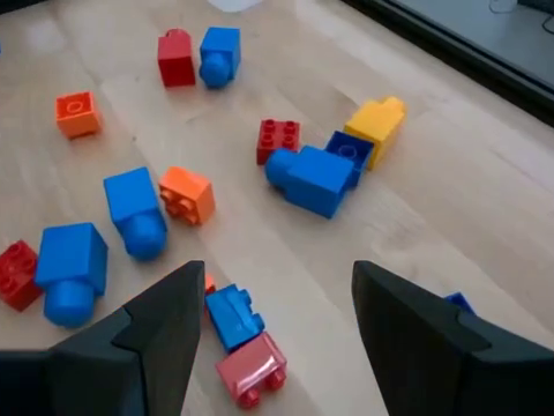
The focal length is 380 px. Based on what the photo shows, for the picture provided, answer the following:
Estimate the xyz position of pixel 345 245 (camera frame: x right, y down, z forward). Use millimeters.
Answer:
(46, 26, 263)

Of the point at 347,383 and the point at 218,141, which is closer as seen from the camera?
the point at 347,383

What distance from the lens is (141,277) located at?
9.54 inches

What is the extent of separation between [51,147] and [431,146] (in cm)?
32.2

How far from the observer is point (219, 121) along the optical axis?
0.330 metres

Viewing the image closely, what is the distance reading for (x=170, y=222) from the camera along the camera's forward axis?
268 mm

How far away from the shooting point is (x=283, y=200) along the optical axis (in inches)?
11.15

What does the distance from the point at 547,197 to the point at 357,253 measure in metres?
0.153

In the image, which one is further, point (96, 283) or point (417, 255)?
point (417, 255)

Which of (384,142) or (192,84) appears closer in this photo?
(384,142)

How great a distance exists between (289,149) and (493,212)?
0.154m

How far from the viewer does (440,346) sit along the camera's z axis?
68mm

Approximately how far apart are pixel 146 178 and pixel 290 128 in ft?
0.384

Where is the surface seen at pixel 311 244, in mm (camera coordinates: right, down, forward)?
(23, 25, 262)

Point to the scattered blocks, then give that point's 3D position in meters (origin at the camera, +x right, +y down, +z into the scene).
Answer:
(139,208), at (-0.090, 0.000, 0.237)

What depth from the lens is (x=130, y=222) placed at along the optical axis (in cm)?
23.3

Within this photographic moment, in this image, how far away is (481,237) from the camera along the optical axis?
0.887ft

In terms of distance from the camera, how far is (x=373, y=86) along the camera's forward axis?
14.33 inches
